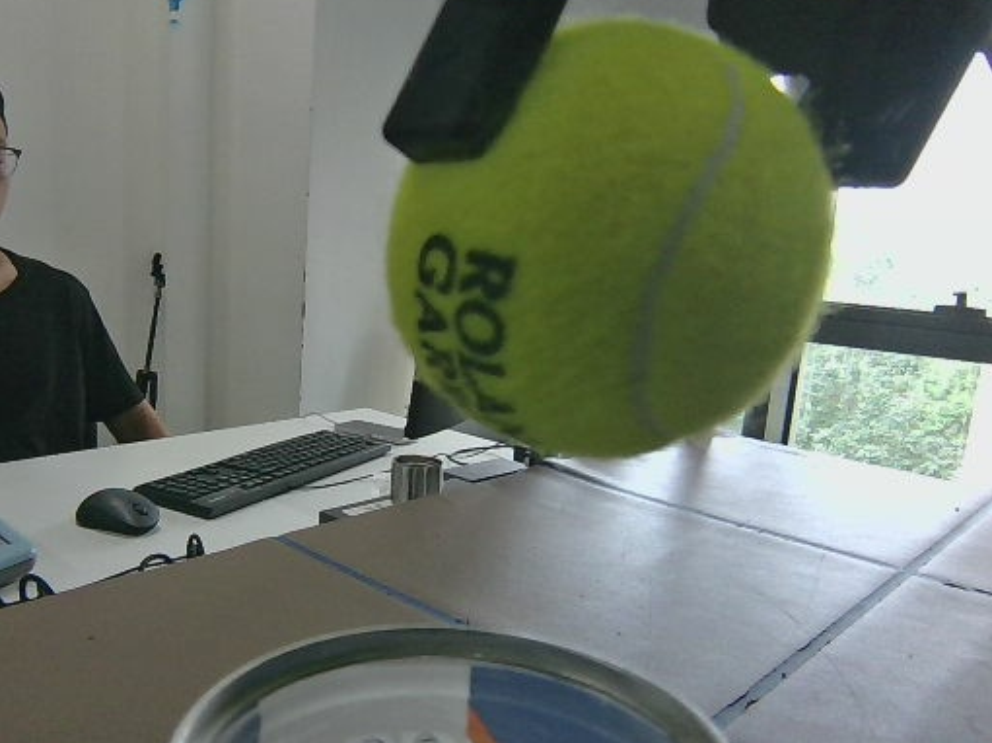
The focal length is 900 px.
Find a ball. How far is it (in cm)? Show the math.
Location: (607, 281)
Opposite edges: (451, 400), (787, 99)
Size in pixels = sqrt((787 - 451)^2 + (400 - 99)^2) = 451 px
Physical size: about 7.7 cm
Depth = focal length * physical size / size in pixels = 900 * 7.7 / 451 = 15.4 cm
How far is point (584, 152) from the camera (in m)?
0.143
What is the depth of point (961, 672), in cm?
61.4
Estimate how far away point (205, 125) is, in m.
2.509
